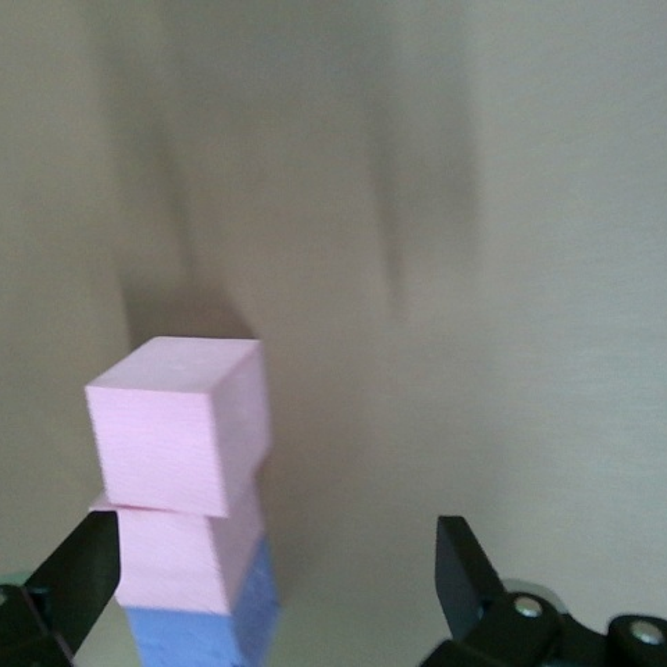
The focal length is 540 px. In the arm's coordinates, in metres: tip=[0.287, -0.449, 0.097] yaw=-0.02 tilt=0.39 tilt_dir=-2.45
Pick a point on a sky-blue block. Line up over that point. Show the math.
Sky-blue block: at (171, 638)
Where the gripper would land: (357, 395)
Gap right in the picture ≈ -0.083 m
Gap up in the picture ≈ -0.120 m
Picture right, in the arm's axes = (cos(yaw), sin(yaw)) = (cos(-0.02), sin(-0.02)) = (1.000, -0.020)
Picture up, in the arm's axes = (-sin(yaw), cos(yaw)) = (0.020, 1.000)
Move = gap right × picture right + gap up × picture up = -0.083 × (1.000, -0.020) + (-0.120) × (0.020, 1.000) = (-0.085, -0.118) m
Target = tip + move = (0.287, -0.449) + (-0.085, -0.118) = (0.202, -0.567) m
Distance to move = √((-0.085)² + (-0.118)²) = 0.145 m
Lined up already (within 0.02 m)? 0.145 ≥ 0.02, so no
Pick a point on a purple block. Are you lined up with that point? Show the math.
Purple block: at (179, 410)
Where the gripper would land: (357, 395)
Gap right in the picture ≈ -0.059 m
Gap up in the picture ≈ 0.015 m (as if seen from straight overhead; perspective puts the point's pixel below the landing spot)
Picture right, in the arm's axes = (cos(yaw), sin(yaw)) = (cos(-0.02), sin(-0.02)) = (1.000, -0.020)
Picture up, in the arm's axes = (-sin(yaw), cos(yaw)) = (0.020, 1.000)
Move = gap right × picture right + gap up × picture up = -0.059 × (1.000, -0.020) + 0.015 × (0.020, 1.000) = (-0.059, 0.016) m
Target = tip + move = (0.287, -0.449) + (-0.059, 0.016) = (0.228, -0.433) m
Distance to move = √((-0.059)² + 0.016²) = 0.061 m
Lined up (within 0.02 m)? 0.061 ≥ 0.02, so no
